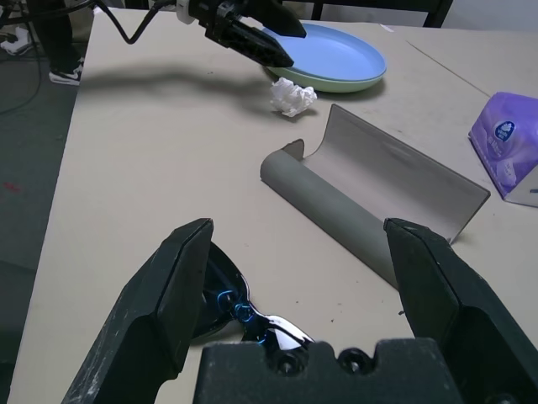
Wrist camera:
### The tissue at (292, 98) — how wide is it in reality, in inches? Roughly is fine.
2in

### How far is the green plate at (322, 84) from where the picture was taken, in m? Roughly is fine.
0.42m

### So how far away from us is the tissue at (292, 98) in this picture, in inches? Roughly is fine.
15in

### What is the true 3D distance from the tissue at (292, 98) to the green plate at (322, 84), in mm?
69mm

